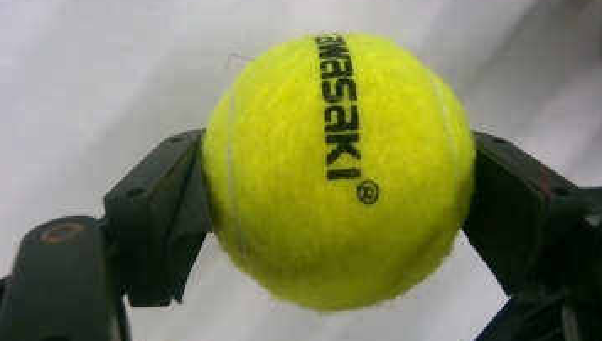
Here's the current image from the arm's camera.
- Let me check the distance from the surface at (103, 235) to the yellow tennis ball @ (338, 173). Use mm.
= 44
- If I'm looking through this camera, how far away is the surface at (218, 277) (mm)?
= 172
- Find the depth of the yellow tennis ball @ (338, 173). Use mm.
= 63
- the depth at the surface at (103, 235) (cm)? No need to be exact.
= 7
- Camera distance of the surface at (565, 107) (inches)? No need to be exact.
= 7
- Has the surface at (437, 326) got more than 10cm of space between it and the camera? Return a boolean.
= True
